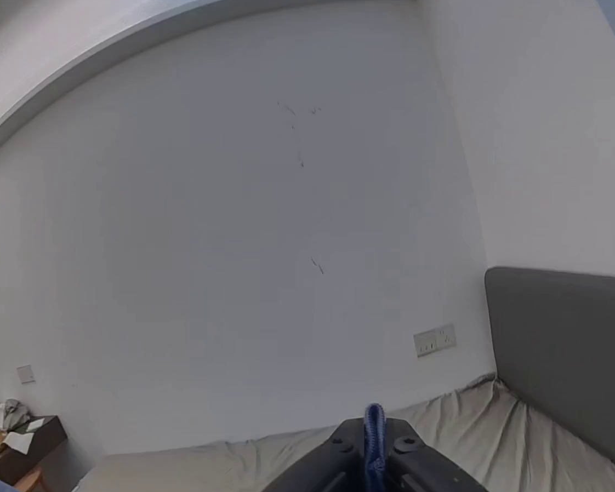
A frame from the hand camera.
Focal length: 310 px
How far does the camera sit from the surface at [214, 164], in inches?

47.6 inches.

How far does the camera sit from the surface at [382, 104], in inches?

46.4 inches.

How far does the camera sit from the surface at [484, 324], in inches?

43.9 inches.

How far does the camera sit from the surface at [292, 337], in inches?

45.8 inches.

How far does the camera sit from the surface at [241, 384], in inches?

46.0 inches.

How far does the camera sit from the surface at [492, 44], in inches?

30.5 inches.

